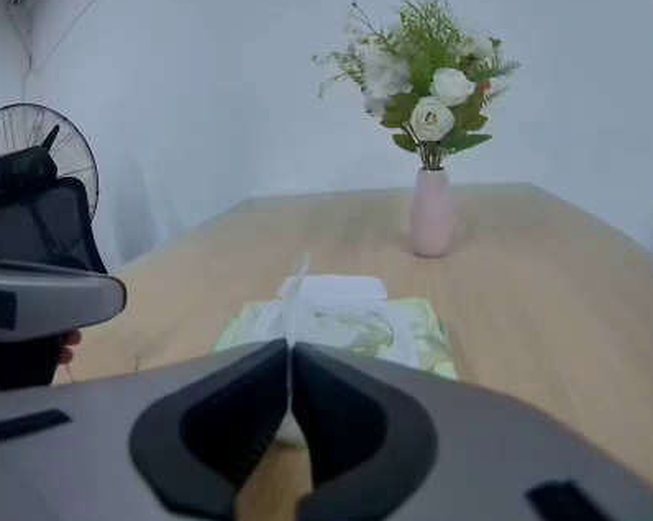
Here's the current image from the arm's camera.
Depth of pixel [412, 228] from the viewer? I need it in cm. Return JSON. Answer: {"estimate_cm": 35.4}
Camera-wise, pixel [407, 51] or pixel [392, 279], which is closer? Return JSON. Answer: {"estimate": "pixel [407, 51]"}
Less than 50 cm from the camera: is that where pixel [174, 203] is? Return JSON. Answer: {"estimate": false}
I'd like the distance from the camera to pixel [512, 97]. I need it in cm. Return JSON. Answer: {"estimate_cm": 53.8}
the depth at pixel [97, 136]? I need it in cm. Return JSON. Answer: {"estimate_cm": 99.1}
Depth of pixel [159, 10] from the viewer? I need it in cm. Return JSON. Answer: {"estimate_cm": 58.7}
